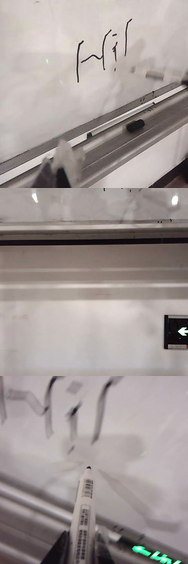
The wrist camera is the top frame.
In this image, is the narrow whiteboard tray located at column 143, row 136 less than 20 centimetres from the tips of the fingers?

no

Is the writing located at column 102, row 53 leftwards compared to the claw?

no

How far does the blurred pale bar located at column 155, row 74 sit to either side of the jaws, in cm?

13.4 centimetres right

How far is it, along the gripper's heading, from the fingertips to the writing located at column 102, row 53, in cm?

~21.0 centimetres

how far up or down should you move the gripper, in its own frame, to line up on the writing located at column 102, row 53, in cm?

1.1 centimetres up

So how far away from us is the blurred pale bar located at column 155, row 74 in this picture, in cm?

~41.6 centimetres

